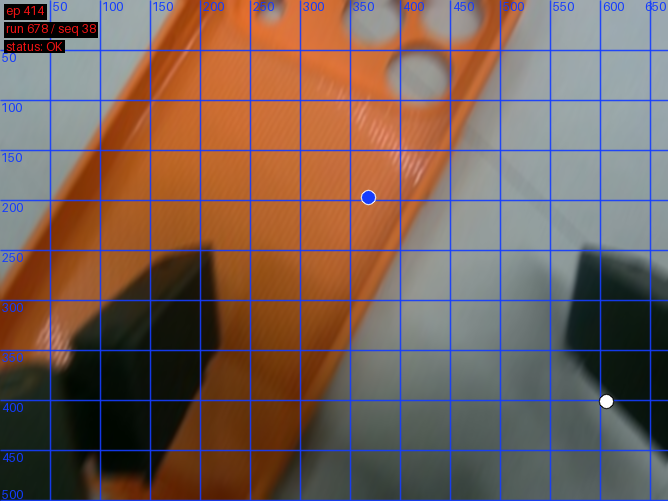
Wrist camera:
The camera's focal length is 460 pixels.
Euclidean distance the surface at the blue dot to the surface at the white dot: 72 mm
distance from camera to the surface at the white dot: 100 mm
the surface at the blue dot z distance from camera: 110 mm
